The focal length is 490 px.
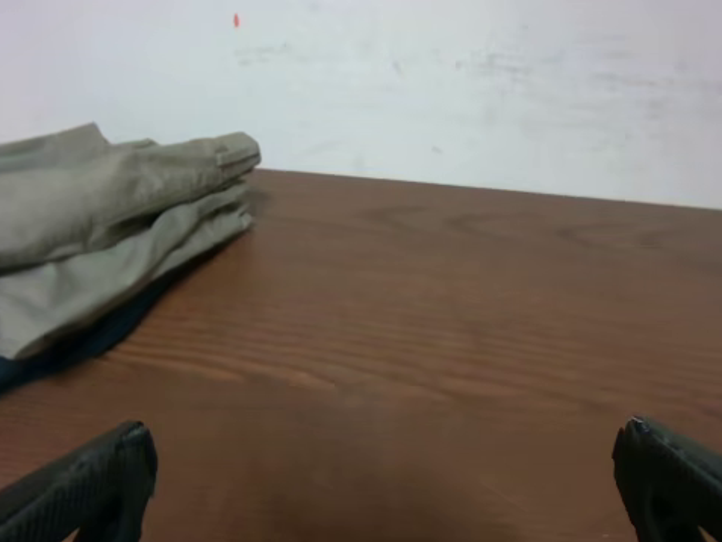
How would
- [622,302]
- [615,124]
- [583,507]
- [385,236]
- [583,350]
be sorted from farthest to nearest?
[615,124] → [385,236] → [622,302] → [583,350] → [583,507]

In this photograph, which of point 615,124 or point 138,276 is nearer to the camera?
point 138,276

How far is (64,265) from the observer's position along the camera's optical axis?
12.39 inches

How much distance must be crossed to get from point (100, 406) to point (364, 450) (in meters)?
0.16

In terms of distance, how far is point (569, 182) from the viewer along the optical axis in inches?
23.02

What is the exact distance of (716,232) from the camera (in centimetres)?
53.1

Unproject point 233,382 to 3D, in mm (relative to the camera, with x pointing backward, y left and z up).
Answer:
(-322, 82, -72)

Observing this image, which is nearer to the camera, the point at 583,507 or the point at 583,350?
the point at 583,507

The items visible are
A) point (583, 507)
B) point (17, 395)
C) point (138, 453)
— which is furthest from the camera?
point (17, 395)

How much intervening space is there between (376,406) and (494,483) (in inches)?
3.27

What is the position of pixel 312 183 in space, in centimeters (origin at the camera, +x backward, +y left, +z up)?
(-59.2, 5.7, 10.4)

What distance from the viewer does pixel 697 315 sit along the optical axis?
0.40 meters

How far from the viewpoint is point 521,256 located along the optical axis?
1.537 ft

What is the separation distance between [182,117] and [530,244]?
0.43 metres

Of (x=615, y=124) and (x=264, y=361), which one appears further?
(x=615, y=124)

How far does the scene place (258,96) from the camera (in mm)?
572

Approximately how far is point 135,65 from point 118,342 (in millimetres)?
370

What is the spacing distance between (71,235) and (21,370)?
0.284 ft

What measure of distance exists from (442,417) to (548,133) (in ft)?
1.29

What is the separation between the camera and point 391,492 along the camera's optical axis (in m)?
0.26

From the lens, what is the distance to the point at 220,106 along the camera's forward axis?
1.916 ft

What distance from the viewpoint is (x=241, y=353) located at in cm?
34.4

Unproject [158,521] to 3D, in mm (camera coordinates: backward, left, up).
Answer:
(-243, 99, -122)
